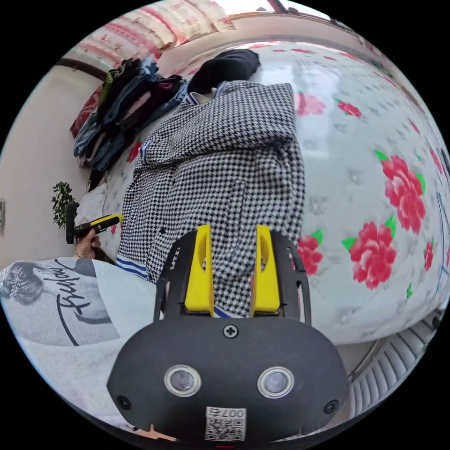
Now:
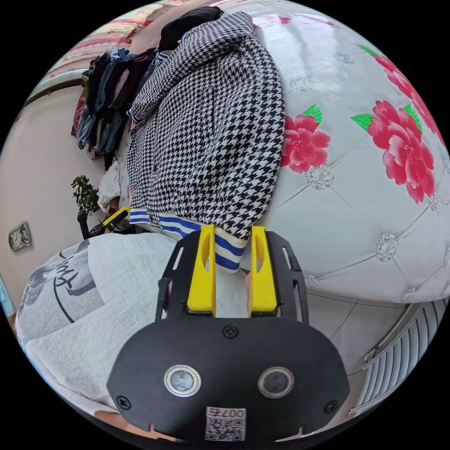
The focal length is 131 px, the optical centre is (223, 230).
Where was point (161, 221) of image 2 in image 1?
hidden
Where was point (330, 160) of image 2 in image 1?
[318, 274]
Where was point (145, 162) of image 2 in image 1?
[151, 219]
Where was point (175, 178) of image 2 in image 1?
hidden
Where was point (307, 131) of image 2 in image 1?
[309, 251]
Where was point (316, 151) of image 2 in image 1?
[311, 267]
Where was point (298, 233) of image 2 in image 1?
hidden
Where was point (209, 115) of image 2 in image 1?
[237, 212]
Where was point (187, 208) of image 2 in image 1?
hidden
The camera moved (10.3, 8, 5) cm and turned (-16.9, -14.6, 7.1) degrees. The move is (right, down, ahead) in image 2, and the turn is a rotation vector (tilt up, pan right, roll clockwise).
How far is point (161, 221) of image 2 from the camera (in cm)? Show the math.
In image 1: hidden, so can't triangulate
Estimated depth ~ 29.2 cm
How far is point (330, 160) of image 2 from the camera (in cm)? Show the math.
In image 1: (318, 274)
Lens distortion: too large to triangulate
Estimated depth ~ 10.5 cm
